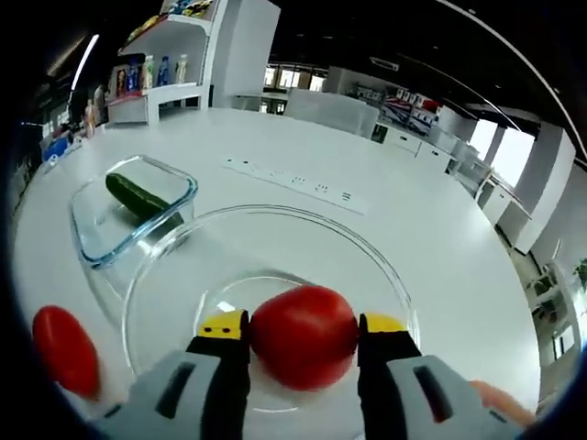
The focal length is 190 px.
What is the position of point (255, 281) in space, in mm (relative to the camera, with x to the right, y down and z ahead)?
(-45, 56, 167)

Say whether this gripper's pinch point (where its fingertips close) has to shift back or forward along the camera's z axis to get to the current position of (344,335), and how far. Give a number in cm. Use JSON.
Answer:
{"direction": "back", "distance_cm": 5.1}

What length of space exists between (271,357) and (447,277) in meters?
0.256

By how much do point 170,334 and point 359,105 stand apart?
0.964 meters

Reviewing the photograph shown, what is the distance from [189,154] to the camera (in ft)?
1.162

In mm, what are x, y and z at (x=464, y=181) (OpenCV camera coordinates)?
(1837, -458, 1633)

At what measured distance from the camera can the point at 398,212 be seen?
1.043 ft

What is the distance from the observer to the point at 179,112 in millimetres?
787

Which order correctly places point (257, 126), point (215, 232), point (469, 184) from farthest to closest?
1. point (469, 184)
2. point (257, 126)
3. point (215, 232)

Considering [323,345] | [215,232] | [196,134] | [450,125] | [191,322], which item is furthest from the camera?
[450,125]

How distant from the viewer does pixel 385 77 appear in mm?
4748

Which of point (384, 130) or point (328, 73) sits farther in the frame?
point (328, 73)

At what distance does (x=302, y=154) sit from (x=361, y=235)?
0.271 metres

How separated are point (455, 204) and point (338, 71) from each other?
22.766 ft

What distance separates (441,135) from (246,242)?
2.289 m

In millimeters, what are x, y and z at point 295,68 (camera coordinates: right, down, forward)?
(-307, -5060, 4943)

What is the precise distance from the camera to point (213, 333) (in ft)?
0.229

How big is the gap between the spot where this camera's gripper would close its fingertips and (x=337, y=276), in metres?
0.063

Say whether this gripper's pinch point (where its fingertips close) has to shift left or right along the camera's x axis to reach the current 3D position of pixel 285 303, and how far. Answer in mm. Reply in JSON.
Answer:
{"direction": "left", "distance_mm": 20}

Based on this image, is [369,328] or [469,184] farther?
[469,184]

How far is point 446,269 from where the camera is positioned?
22.3cm

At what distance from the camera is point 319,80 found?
5.207 m

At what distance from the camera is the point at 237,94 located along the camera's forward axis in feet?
7.415

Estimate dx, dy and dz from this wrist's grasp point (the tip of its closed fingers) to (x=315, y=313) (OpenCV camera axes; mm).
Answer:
(-7, -15, -51)

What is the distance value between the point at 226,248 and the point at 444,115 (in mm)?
7763

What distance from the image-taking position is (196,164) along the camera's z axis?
32.0 cm
